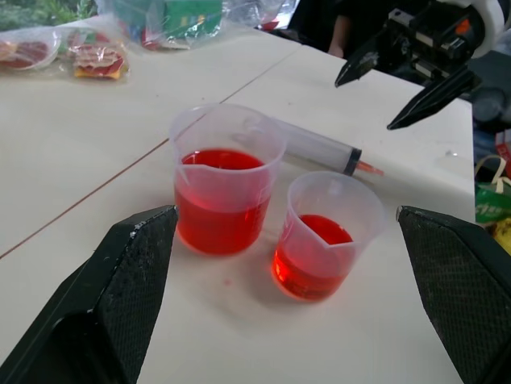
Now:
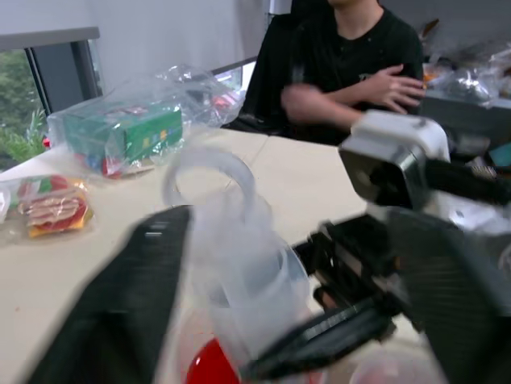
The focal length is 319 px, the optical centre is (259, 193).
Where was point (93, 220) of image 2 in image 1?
[127, 74]
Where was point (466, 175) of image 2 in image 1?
moved
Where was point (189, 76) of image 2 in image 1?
out of view
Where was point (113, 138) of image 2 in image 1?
[154, 8]
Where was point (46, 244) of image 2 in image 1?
[87, 84]
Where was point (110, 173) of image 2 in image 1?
[147, 41]
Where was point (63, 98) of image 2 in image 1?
out of view
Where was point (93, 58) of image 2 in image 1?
out of view
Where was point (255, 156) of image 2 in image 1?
[284, 57]
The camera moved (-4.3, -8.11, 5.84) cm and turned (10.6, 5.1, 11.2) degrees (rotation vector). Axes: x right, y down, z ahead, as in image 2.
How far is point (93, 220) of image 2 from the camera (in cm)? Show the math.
Match in image 1: (127, 74)
Lens distortion: small
With the camera's turn undone = (127, 74) rotated by (-10.6, -5.1, -11.2) degrees = (84, 164)
Shift in y = 164 - 220 = -56 px
Pixels from centre = 164 - 193 = -29 px
Depth = (focal length * move down - pixels from centre * move ahead) / shift = (319 * (-8.11) - (-29) * 5.84) / (-56) = (-2587.09 - (-169.36)) / (-56) = -2417.73 / (-56) = 43.2 cm
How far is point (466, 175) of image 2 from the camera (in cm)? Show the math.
Match in image 1: it moved, so can't triangulate
Estimated depth: about 12.9 cm
